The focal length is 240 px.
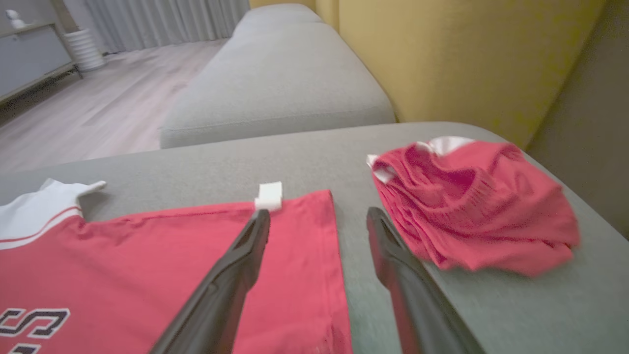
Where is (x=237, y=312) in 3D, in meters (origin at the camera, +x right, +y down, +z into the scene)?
(-0.024, 0.035, 0.073)

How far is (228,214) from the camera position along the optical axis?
240mm

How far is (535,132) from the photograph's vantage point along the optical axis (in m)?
0.55

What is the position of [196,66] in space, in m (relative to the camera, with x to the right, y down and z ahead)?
(-1.059, -1.167, 2.134)

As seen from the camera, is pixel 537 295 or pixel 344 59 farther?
pixel 344 59

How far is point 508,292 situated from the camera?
0.588 feet

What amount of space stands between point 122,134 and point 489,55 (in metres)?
1.58

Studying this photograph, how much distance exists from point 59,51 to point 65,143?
1.51 meters

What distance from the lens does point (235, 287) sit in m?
0.07

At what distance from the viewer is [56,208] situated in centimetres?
24.8

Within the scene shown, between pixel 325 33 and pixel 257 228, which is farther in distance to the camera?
pixel 325 33

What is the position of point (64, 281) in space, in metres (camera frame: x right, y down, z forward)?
(-0.215, 0.073, 0.197)

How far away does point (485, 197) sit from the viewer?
0.19 m

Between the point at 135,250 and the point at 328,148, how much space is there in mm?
248

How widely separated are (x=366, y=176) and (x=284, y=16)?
161.0 cm

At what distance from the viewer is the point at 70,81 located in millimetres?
2186

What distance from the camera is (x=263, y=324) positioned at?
170 millimetres

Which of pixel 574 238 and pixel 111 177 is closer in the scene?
pixel 574 238

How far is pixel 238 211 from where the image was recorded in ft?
0.79

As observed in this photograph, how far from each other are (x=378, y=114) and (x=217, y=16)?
3.33 meters

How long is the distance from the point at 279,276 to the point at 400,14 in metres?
0.62

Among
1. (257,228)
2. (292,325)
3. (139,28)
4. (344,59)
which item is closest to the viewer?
(257,228)

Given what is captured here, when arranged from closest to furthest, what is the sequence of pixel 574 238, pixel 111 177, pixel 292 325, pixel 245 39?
1. pixel 292 325
2. pixel 574 238
3. pixel 111 177
4. pixel 245 39
